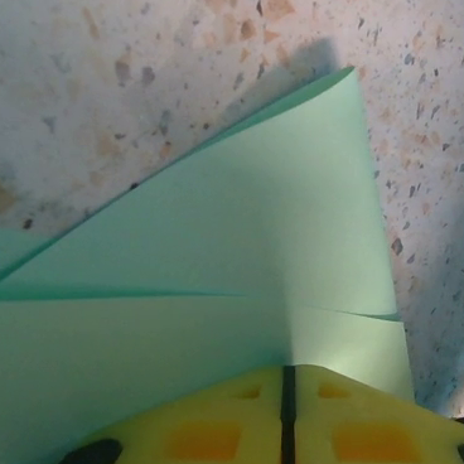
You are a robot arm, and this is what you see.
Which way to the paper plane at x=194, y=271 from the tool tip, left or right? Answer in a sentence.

Aligning the TCP with the paper plane at x=194, y=271 requires a shift to the left.

